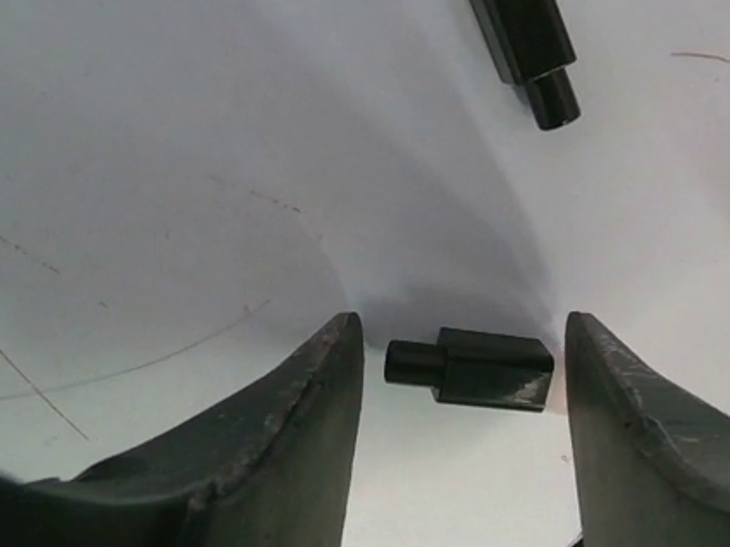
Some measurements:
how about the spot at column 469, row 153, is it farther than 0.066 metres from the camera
yes
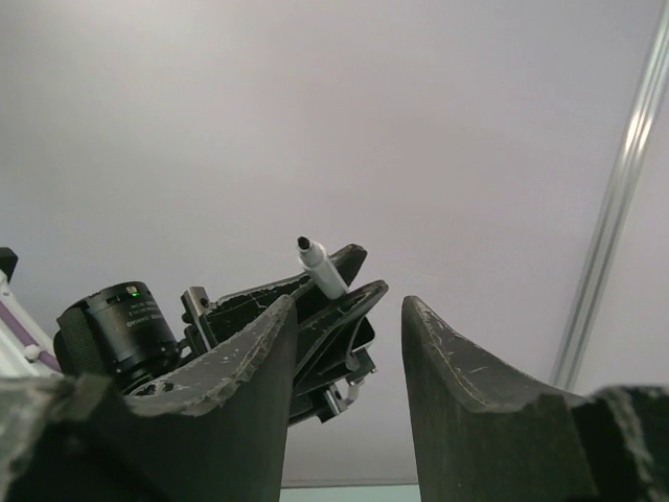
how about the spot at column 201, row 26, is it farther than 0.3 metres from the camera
yes
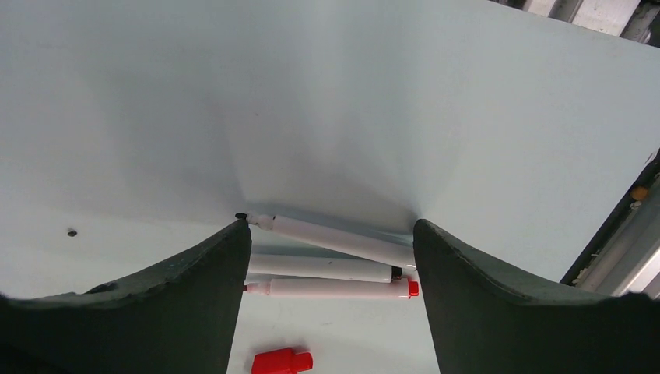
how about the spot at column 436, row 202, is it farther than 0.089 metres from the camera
yes
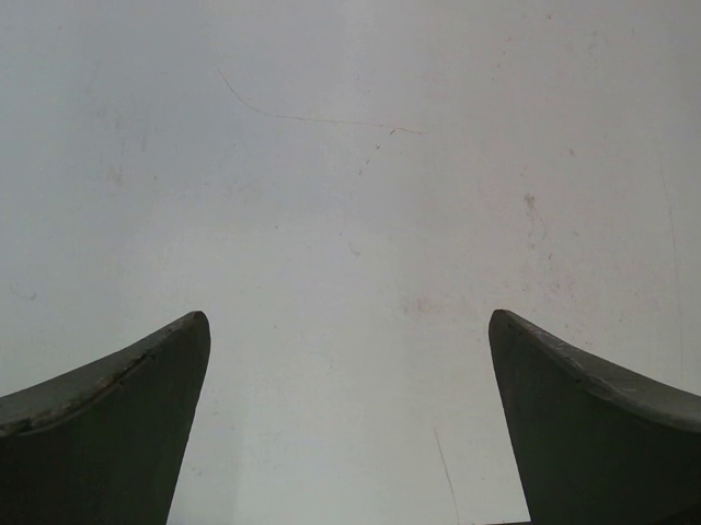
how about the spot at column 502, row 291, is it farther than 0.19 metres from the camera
yes
